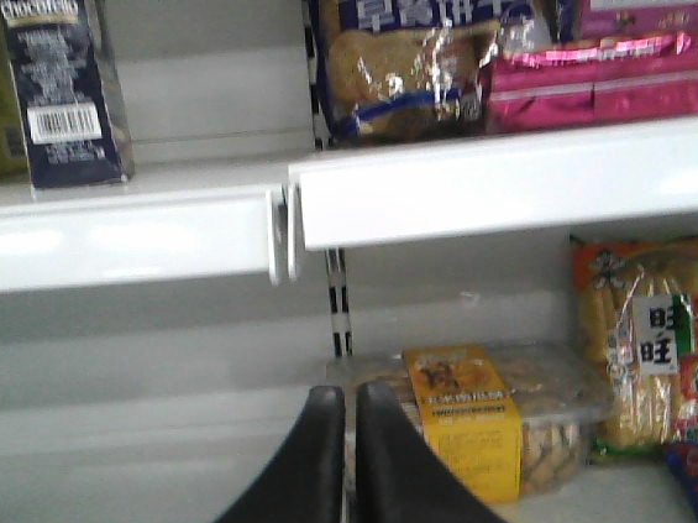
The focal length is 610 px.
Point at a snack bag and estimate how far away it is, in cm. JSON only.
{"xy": [646, 327], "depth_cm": 53.1}
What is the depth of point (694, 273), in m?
0.536
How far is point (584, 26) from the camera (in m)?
0.365
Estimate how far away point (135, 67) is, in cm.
54.7
